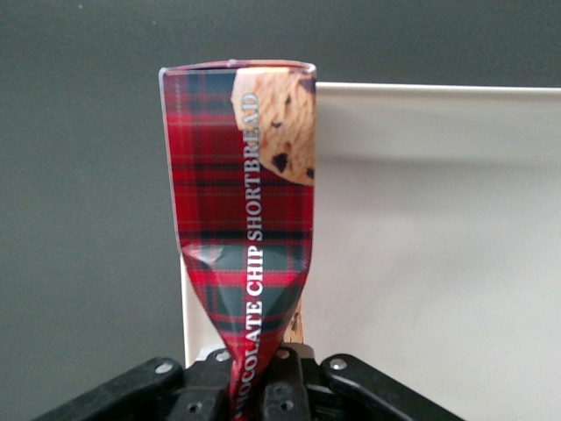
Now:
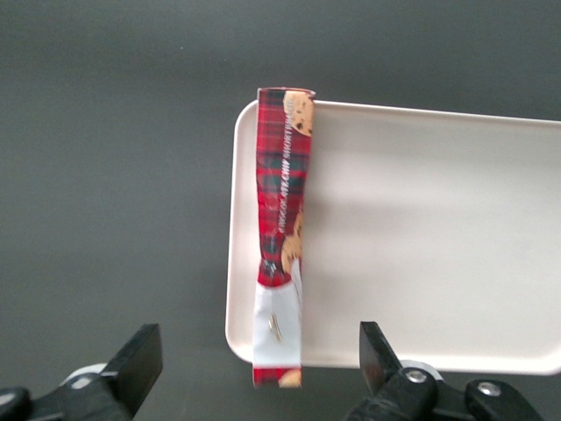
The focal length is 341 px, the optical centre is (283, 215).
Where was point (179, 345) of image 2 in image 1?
out of view
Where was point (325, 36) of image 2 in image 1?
out of view
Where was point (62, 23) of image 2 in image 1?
out of view
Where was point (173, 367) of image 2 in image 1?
out of view
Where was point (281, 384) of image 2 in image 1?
out of view
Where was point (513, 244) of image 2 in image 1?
out of view
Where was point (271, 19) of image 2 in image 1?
out of view
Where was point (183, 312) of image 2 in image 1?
hidden
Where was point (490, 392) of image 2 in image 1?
on the gripper
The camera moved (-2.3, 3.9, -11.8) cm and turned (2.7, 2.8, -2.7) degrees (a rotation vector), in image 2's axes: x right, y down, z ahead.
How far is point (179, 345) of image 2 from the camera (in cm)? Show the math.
In image 1: out of view, so can't triangulate
Depth by eye ≈ 34.1 cm
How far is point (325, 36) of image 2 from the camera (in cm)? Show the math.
In image 1: out of view, so can't triangulate
Depth by eye ≈ 30.6 cm
